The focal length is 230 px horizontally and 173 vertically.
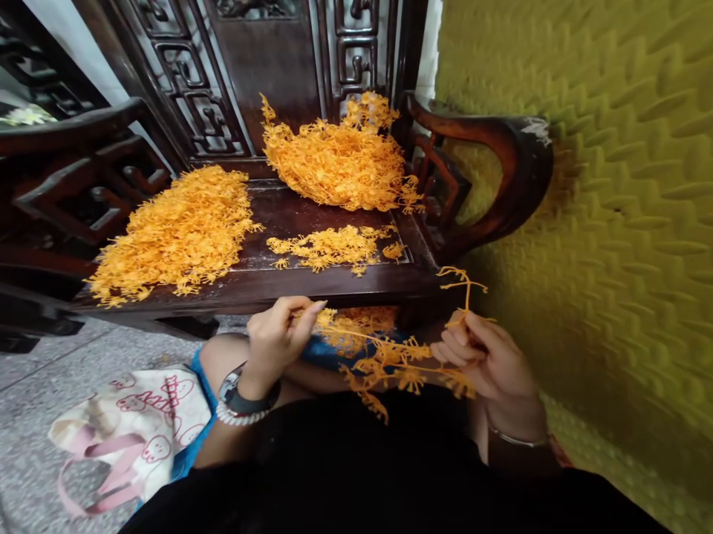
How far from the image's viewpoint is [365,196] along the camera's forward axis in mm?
486

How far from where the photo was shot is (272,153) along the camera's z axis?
506 mm

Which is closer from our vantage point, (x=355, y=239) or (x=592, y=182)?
(x=592, y=182)

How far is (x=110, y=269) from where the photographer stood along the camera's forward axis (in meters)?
0.37

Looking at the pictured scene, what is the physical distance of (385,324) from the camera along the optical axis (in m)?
0.58

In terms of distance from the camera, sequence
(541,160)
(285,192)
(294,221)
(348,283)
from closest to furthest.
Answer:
(541,160), (348,283), (294,221), (285,192)

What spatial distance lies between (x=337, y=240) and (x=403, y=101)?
1.449 feet

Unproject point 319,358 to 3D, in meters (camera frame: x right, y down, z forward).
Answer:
(-0.091, 0.299, 0.583)

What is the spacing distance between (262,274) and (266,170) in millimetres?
440

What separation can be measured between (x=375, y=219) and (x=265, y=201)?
28.5 centimetres

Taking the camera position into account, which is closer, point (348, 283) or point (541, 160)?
point (541, 160)

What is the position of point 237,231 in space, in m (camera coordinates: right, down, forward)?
(-0.235, -0.094, 0.457)

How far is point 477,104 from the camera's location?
1.168ft

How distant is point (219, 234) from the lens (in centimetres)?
41.7

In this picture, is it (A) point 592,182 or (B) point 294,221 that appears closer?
(A) point 592,182

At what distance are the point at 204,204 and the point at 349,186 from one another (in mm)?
290

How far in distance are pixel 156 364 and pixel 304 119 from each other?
0.88m

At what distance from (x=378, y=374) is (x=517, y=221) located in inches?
10.14

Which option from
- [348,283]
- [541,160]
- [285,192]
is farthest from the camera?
[285,192]

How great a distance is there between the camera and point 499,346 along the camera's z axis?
20.0 centimetres

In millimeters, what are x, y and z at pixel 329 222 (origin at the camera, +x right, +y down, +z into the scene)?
(-59, -130, 511)

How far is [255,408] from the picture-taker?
0.834ft

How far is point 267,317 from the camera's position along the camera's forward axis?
210 millimetres
